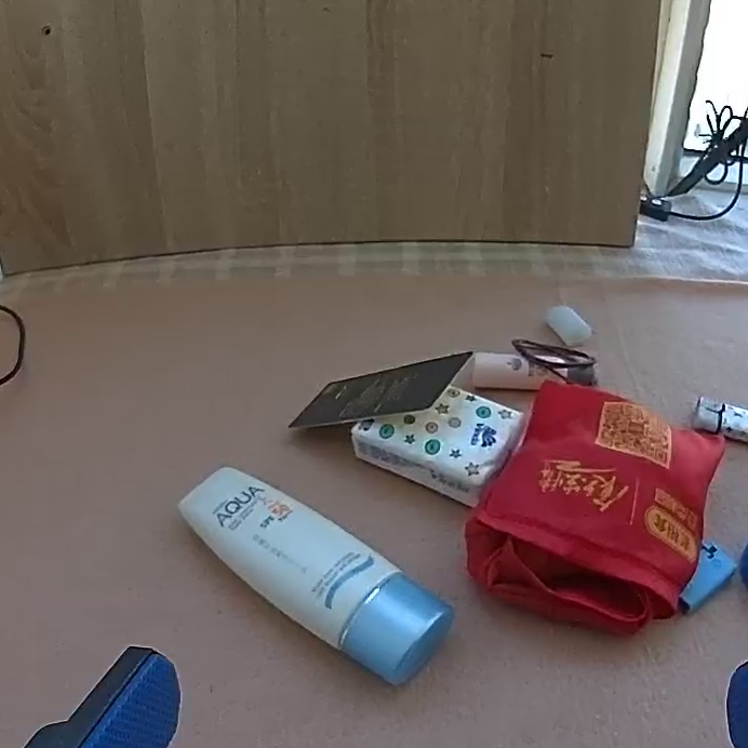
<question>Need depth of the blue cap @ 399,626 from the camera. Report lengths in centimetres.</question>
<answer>26.3 centimetres.</answer>
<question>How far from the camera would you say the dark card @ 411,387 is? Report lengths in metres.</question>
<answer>0.344 metres.</answer>
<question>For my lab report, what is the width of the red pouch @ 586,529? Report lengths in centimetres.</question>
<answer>9.9 centimetres.</answer>
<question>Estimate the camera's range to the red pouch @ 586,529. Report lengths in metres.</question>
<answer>0.282 metres.</answer>
